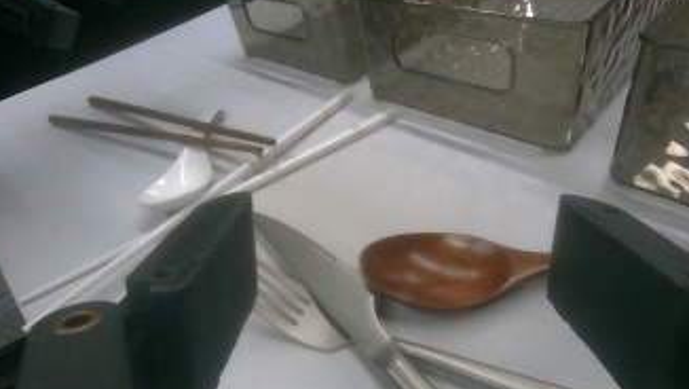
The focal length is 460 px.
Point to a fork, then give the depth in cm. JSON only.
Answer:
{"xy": [284, 316], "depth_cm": 20.7}

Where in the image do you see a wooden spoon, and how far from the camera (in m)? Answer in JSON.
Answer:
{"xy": [442, 267], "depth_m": 0.193}

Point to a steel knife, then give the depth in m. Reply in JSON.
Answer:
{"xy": [345, 303], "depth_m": 0.199}

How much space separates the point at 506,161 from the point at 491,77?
49 millimetres

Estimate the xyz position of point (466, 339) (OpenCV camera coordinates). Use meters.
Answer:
(0.049, 0.059, 0.185)

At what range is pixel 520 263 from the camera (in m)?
0.19

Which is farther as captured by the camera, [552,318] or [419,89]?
[419,89]

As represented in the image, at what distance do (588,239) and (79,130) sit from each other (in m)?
0.42

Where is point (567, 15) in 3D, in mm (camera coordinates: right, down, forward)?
(194, -156, 389)

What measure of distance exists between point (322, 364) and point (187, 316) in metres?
0.13

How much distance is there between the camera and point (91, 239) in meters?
0.28

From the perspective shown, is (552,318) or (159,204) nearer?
(552,318)

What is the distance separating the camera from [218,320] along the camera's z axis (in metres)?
0.08

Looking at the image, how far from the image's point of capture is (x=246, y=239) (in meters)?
0.09

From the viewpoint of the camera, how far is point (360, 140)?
0.31 metres

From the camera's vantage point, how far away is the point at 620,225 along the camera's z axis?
78 mm

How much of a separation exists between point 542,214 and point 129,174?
270 millimetres

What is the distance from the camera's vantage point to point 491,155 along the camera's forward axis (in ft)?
0.88

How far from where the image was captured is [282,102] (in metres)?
0.36

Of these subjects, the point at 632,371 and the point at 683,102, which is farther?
the point at 683,102
